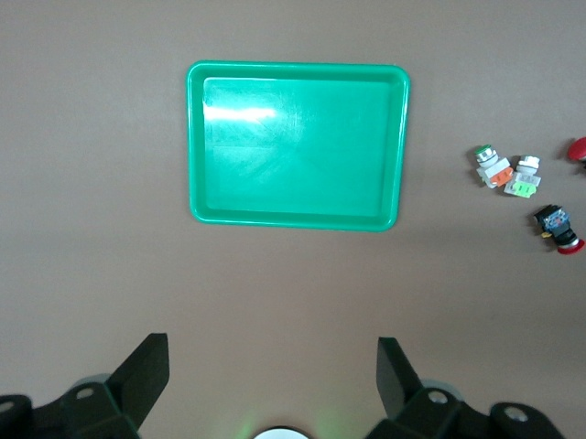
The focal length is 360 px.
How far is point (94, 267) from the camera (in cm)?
64.3
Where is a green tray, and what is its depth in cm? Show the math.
Location: (296, 144)
Edges: (188, 143), (402, 148)
Apparent size = sqrt((402 - 188)^2 + (148 - 143)^2) = 214 px
Actual size: about 33.6 cm
Depth = focal length * actual size / apparent size = 360 * 33.6 / 214 = 56.5 cm
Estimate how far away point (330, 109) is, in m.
0.558
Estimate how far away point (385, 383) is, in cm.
13.7
